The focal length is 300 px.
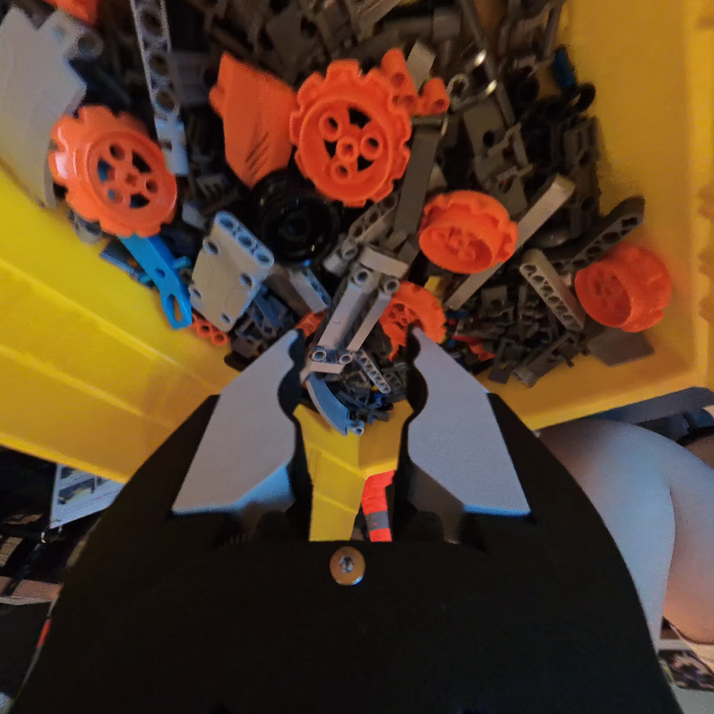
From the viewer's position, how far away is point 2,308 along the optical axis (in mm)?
105

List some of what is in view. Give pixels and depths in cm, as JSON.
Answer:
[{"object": "yellow bin", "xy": [69, 347], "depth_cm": 11.6}, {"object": "orange wheel", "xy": [415, 313], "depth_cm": 13.4}, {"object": "grey beam", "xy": [353, 313], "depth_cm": 13.7}]

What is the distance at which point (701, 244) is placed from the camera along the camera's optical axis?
0.09 metres

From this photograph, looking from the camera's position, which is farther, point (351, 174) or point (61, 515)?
point (61, 515)

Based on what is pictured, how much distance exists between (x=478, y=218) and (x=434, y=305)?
3.8cm

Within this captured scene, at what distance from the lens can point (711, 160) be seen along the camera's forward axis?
0.248 feet

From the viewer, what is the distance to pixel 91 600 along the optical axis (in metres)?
0.05

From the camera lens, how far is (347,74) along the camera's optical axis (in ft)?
0.28

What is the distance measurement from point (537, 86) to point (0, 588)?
1241 mm

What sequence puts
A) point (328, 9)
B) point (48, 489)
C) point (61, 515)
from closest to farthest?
point (328, 9)
point (61, 515)
point (48, 489)

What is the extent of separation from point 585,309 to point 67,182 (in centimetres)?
20.9

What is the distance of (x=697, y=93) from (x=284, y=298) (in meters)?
0.14

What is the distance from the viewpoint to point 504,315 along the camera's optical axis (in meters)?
0.15

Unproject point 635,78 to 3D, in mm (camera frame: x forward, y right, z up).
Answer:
(80, 75, 75)

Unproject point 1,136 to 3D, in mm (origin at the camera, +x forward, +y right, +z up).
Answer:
(100, -118, 73)

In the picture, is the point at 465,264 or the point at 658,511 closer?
the point at 465,264

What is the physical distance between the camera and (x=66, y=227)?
0.419ft

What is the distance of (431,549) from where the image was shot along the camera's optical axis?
5.2 centimetres
